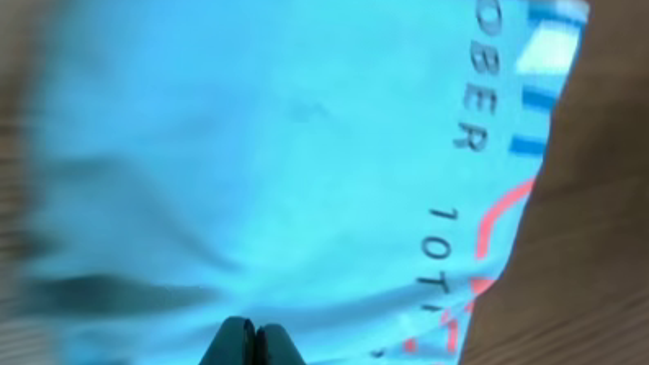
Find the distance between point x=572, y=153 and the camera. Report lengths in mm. 321mm
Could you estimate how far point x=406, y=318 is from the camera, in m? 0.277m
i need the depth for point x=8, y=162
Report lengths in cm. 18.7cm
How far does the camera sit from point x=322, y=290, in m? 0.253m
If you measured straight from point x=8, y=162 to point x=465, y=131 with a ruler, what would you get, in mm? 198mm
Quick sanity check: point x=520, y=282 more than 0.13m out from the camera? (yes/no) yes
